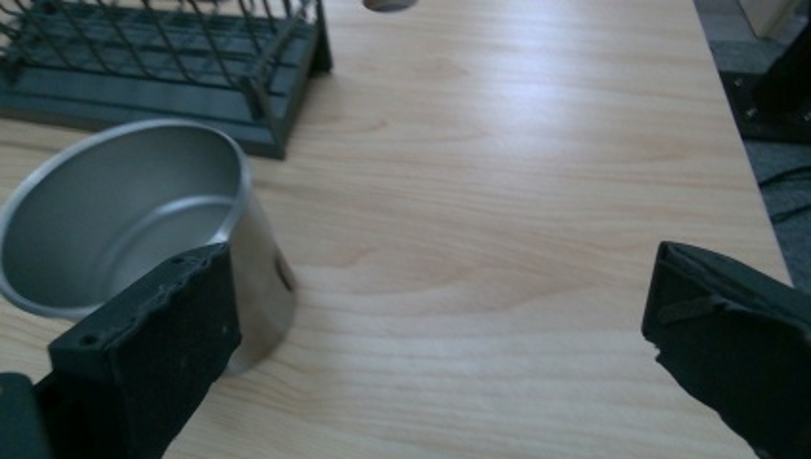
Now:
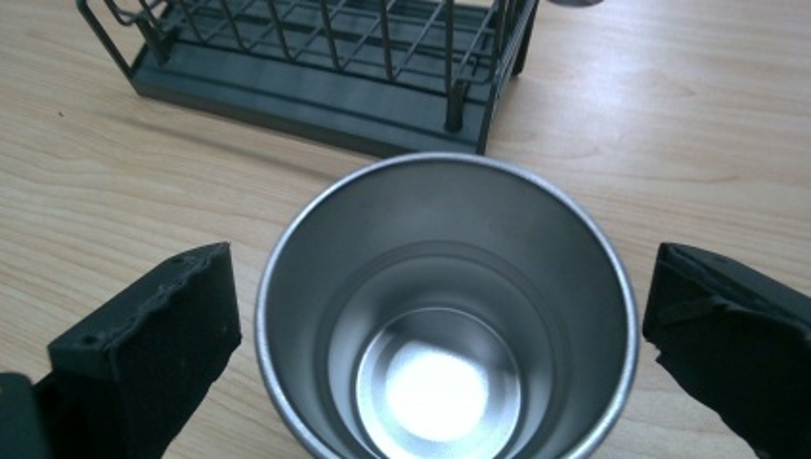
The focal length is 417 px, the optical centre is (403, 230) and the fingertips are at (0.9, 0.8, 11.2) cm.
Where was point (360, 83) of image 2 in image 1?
[187, 88]
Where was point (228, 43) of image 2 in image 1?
[58, 62]
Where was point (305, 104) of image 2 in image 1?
[140, 110]
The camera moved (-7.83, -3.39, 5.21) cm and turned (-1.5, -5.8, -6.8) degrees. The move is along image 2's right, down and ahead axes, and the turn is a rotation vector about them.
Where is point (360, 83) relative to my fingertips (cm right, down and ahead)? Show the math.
Match in image 1: (187, 88)
Lens distortion: small
Corrected for the turn = (187, 88) rotated by (1.5, 5.8, 6.8) degrees = (254, 61)
Disparity in x = 254 - 360 = -106 px
Pixels from centre = 254 - 403 = -149 px
Depth = (focal length * move right - pixels from centre * move ahead) / disparity = (417 * (-7.83) - (-149) * 5.21) / (-106) = (-3265.11 - (-776.29)) / (-106) = -2488.82 / (-106) = 23.5 cm
Right of the camera = (x - centre x) * depth / focal length = (360 - 403) * 23.5 / 417 = -2.4 cm
Down from the camera = (y - centre y) * depth / focal length = (83 - 230) * 23.5 / 417 = -8.3 cm
Offset = (right, down, depth) - fingertips = (-2.4, -8.3, 23.5) - (0.9, 0.8, 11.2) = (-3.3, -9.1, 12.3) cm
Between the fingers? no
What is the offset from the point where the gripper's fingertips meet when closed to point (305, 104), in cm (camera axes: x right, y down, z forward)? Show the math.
Match in image 1: (140, 110)
Lens distortion: small
Corrected for the turn = (140, 110) rotated by (1.5, 5.8, 6.8) degrees = (209, 78)
Disparity in x = 209 - 305 = -96 px
Pixels from centre = 209 - 403 = -194 px
Depth = (focal length * move right - pixels from centre * move ahead) / disparity = (417 * (-7.83) - (-194) * 5.21) / (-96) = (-3265.11 - (-1010.74)) / (-96) = -2254.37 / (-96) = 23.5 cm
Right of the camera = (x - centre x) * depth / focal length = (305 - 403) * 23.5 / 417 = -5.5 cm
Down from the camera = (y - centre y) * depth / focal length = (104 - 230) * 23.5 / 417 = -7.1 cm
Offset = (right, down, depth) - fingertips = (-5.5, -7.1, 23.5) - (0.9, 0.8, 11.2) = (-6.4, -7.9, 12.3) cm
Between the fingers? no
